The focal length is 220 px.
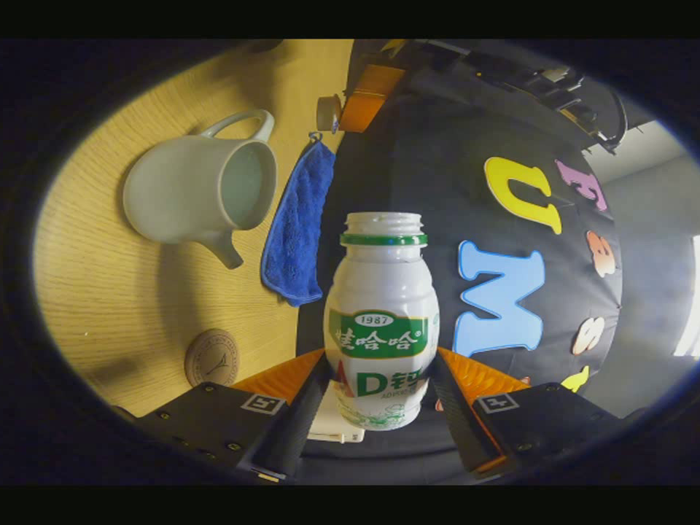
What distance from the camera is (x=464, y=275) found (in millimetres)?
514

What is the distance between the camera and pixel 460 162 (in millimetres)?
533

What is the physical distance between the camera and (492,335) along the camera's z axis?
491 mm

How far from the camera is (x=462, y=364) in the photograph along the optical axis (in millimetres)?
102

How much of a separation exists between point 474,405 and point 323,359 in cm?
9.7

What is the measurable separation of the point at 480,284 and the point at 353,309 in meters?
0.533

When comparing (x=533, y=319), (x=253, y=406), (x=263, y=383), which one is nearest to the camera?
(x=253, y=406)

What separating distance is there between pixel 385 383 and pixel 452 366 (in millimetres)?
40

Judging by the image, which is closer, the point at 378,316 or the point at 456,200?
the point at 378,316

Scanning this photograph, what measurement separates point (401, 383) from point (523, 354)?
696 mm

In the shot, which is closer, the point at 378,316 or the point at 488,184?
the point at 378,316

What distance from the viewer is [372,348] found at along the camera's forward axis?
0.318 feet

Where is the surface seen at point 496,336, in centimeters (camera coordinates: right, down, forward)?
(41.8, 23.2, 48.9)

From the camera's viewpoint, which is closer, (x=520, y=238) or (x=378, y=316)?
(x=378, y=316)

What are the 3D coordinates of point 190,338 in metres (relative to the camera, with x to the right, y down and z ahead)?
(-0.135, 0.066, 0.132)

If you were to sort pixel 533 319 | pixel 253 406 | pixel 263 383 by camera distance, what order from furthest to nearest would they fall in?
1. pixel 533 319
2. pixel 263 383
3. pixel 253 406

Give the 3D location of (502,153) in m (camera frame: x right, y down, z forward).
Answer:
(0.507, -0.450, 0.511)

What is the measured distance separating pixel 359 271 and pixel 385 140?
24.98 inches

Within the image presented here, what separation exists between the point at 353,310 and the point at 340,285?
1.6cm

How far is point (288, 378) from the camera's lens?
0.098 metres

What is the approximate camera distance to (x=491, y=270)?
506 millimetres

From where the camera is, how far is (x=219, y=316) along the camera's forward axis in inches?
7.19

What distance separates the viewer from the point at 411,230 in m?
0.100
